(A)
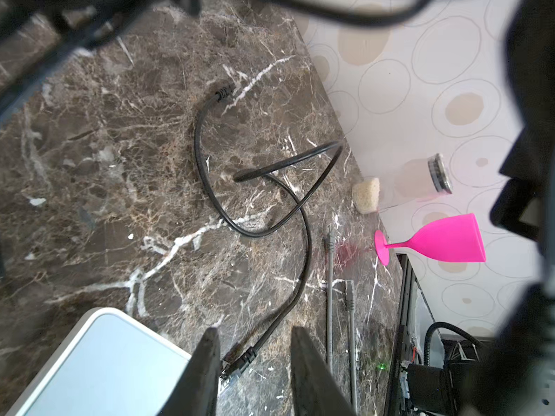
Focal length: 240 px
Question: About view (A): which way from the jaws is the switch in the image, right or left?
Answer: left

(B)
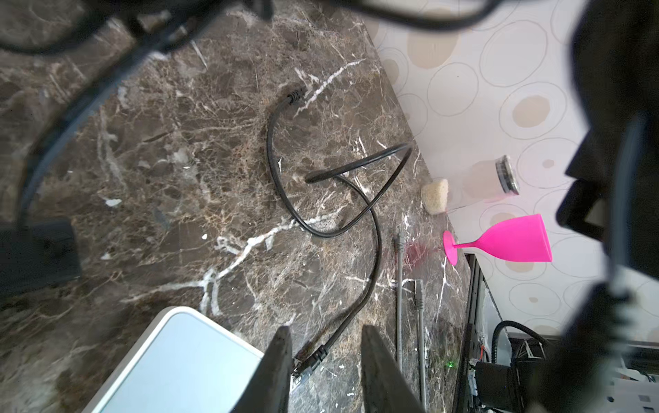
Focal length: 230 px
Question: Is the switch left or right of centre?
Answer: left

